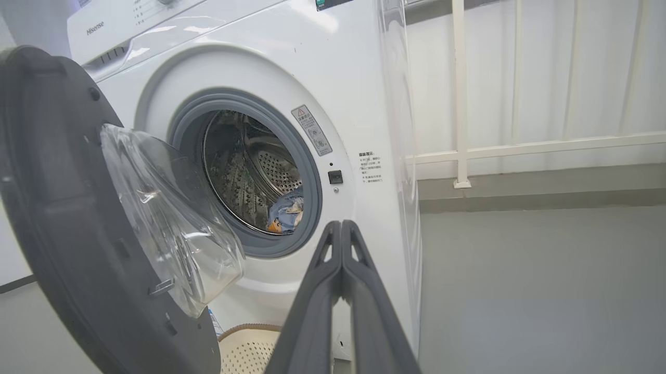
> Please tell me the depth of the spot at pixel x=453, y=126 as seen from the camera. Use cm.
The depth is 105.1 centimeters.
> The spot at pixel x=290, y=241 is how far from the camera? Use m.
It's about 0.486 meters away.
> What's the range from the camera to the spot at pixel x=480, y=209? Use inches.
Somewhere near 41.6 inches.
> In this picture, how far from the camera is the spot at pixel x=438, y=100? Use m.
Estimated at 1.031 meters.
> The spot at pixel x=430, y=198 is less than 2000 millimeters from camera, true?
yes
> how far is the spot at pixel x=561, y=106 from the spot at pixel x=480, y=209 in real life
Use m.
The distance is about 0.482 meters.
